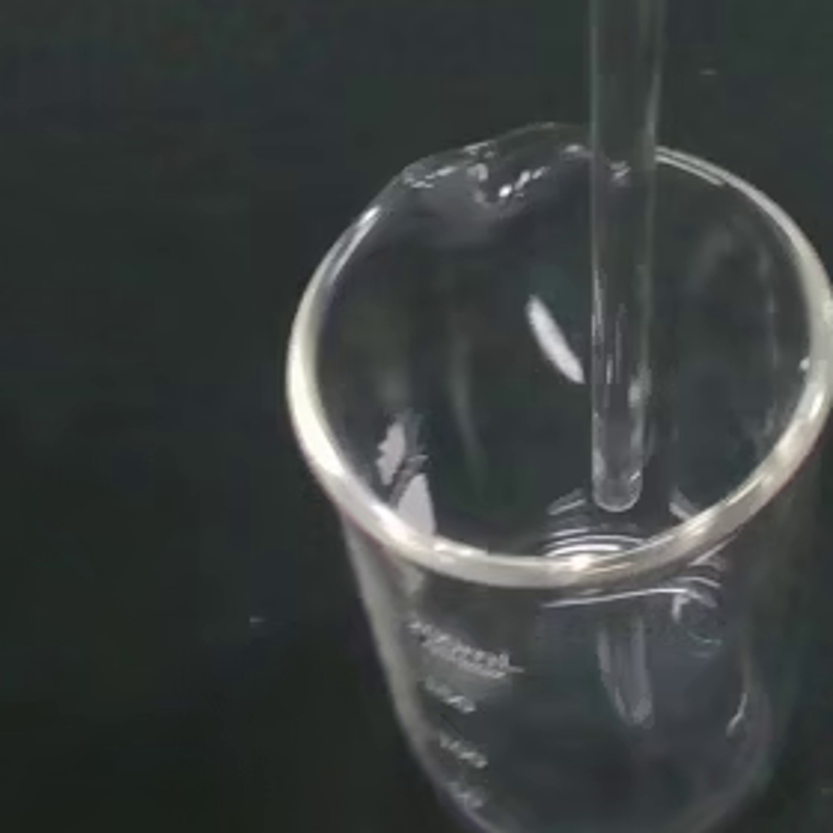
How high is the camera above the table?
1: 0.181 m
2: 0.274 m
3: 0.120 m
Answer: 2: 0.274 m
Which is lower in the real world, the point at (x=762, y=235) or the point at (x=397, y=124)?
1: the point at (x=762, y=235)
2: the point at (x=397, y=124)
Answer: 2: the point at (x=397, y=124)
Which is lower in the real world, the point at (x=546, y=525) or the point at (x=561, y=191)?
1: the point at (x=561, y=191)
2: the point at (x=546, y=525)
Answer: 2: the point at (x=546, y=525)
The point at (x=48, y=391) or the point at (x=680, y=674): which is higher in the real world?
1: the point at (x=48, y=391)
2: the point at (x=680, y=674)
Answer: 2: the point at (x=680, y=674)
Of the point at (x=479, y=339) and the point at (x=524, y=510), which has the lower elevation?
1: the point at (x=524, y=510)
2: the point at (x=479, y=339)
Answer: 1: the point at (x=524, y=510)
